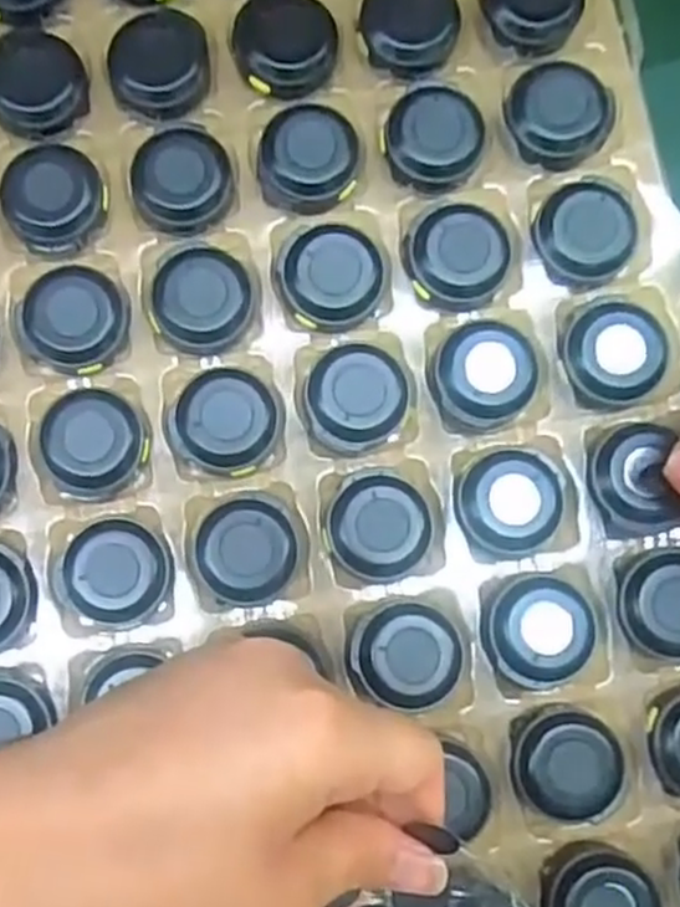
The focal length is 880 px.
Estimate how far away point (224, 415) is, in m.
0.24
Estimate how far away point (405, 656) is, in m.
0.23
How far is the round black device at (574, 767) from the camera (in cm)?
23.4
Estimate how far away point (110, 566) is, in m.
0.24
